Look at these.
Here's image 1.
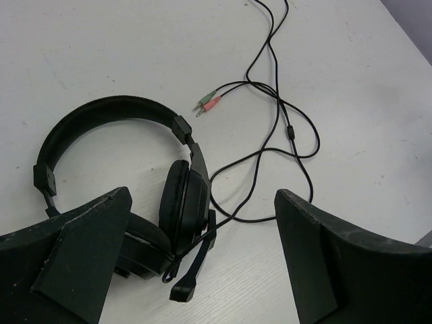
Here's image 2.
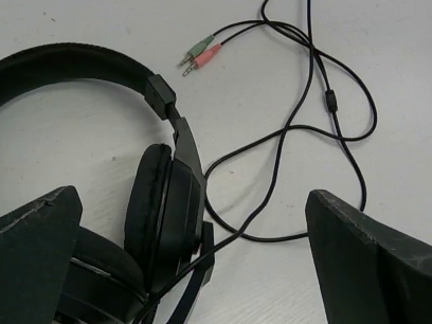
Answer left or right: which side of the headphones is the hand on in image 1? Right
